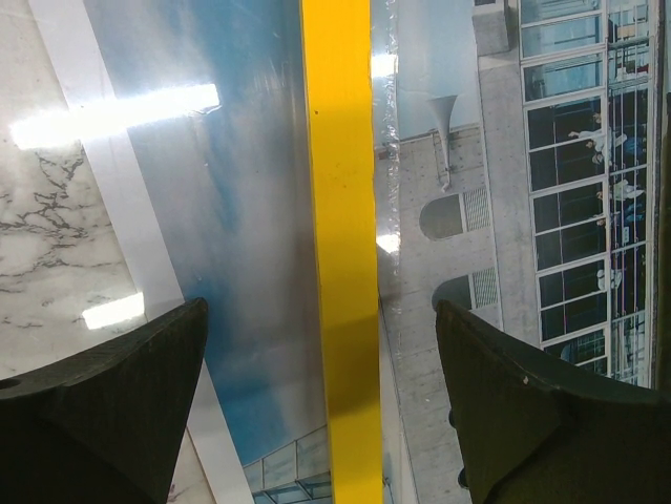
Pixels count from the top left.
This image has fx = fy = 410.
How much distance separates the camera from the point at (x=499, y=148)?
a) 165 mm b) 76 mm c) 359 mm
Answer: a) 165 mm
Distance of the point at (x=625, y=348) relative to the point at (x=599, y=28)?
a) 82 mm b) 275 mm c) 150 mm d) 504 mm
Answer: c) 150 mm
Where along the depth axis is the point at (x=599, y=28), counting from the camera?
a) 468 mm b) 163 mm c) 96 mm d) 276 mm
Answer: b) 163 mm
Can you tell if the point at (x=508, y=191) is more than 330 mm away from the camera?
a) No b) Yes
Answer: a) No
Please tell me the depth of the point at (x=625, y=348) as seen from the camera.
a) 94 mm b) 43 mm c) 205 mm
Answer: c) 205 mm
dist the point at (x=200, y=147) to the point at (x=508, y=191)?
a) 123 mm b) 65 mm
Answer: a) 123 mm
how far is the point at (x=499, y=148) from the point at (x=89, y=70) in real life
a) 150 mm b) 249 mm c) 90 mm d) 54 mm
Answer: a) 150 mm
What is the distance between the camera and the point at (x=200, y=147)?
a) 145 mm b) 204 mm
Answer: a) 145 mm
